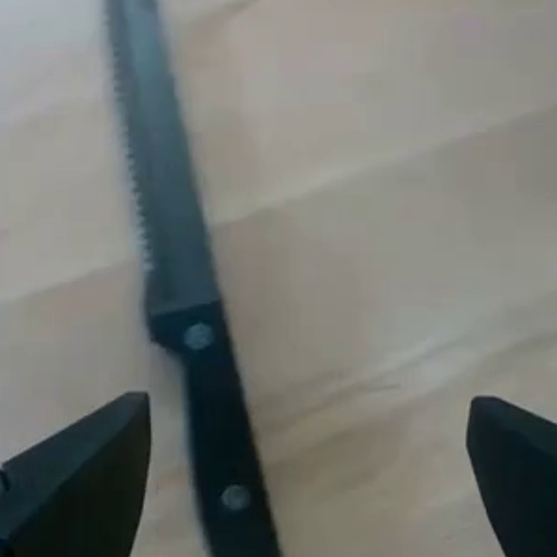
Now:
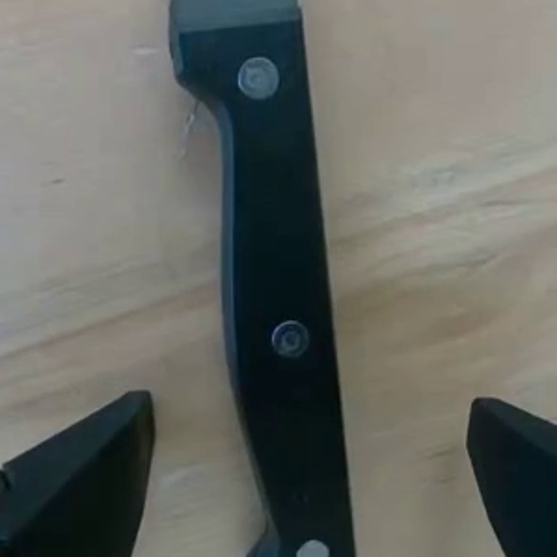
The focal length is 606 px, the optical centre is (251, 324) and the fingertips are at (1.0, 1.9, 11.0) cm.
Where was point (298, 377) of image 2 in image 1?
[246, 523]
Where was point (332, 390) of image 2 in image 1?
[271, 534]
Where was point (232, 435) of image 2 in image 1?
out of view
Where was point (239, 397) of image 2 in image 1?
[208, 543]
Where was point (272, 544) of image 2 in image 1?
out of view
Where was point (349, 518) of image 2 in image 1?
out of view
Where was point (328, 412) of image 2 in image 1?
[270, 549]
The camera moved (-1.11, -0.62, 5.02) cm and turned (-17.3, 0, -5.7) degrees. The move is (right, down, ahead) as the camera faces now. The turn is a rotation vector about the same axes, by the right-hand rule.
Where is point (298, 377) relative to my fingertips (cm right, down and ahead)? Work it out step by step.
In image 1: (246, 523)
Lens distortion: small
Without the rotation = (246, 523) rotated by (17.3, 0, 5.7) degrees = (236, 332)
Parallax in x = 236 - 298 = -62 px
Pixels from centre = 236 - 251 = -15 px
Depth = (focal length * move right - pixels from centre * move ahead) / parallax = (606 * (-1.11) - (-15) * 5.02) / (-62) = (-672.66 - (-75.3)) / (-62) = -597.36 / (-62) = 9.6 cm
Right of the camera = (x - centre x) * depth / focal length = (298 - 251) * 9.6 / 606 = 0.7 cm
Down from the camera = (y - centre y) * depth / focal length = (377 - 324) * 9.6 / 606 = 0.8 cm
Offset = (right, down, depth) - fingertips = (0.7, 0.8, 9.6) - (1.0, 1.9, 11.0) = (-0.3, -1.1, -1.4) cm
Between the fingers? maybe
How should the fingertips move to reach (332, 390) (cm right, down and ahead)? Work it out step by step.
In image 1: (271, 534)
Lens distortion: small
Without the rotation = (271, 534) rotated by (17.3, 0, 5.7) degrees = (259, 344)
Parallax in x = 259 - 332 = -73 px
Pixels from centre = 259 - 251 = 8 px
Depth = (focal length * move right - pixels from centre * move ahead) / parallax = (606 * (-1.11) - 8 * 5.02) / (-73) = (-672.66 - 40.16) / (-73) = -712.82 / (-73) = 9.8 cm
Right of the camera = (x - centre x) * depth / focal length = (332 - 251) * 9.8 / 606 = 1.3 cm
Down from the camera = (y - centre y) * depth / focal length = (390 - 324) * 9.8 / 606 = 1.1 cm
Offset = (right, down, depth) - fingertips = (1.3, 1.1, 9.8) - (1.0, 1.9, 11.0) = (0.3, -0.8, -1.2) cm
Between the fingers? maybe
